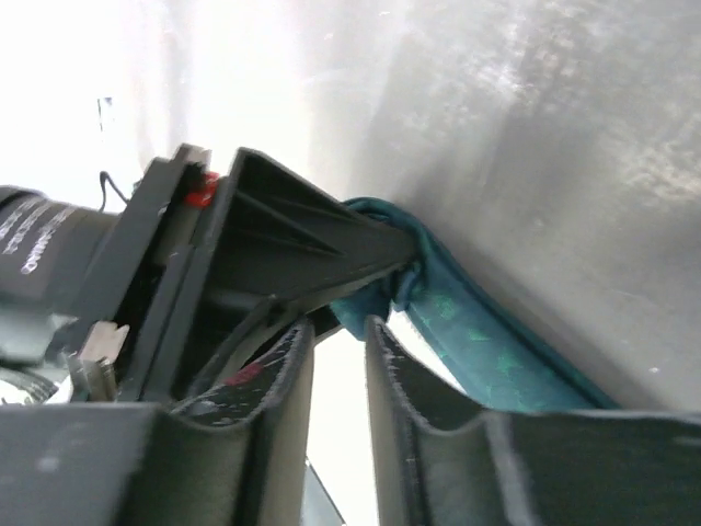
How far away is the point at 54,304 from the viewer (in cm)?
11.1

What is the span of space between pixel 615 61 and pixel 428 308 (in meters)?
0.104

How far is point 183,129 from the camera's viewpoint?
393 millimetres

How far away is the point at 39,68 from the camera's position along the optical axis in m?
0.593

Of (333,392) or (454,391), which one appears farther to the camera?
(333,392)

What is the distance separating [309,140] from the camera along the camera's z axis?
23.6cm

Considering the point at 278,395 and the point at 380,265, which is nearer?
the point at 278,395

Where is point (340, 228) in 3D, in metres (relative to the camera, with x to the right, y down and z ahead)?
(-0.004, -0.015, 0.165)

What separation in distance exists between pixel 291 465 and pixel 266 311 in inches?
1.69

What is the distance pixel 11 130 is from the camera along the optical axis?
2.056 ft

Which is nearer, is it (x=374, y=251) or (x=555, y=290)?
(x=555, y=290)

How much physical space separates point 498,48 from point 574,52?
0.083ft

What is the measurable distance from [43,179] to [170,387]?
0.780 meters

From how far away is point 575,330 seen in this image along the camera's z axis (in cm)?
14.0

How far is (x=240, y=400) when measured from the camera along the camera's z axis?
0.079 m

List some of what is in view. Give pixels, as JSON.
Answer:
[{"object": "teal tie", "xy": [471, 341]}]

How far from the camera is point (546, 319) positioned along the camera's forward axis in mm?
147

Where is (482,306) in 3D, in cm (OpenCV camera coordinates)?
(5.0, 1.5, 16.1)
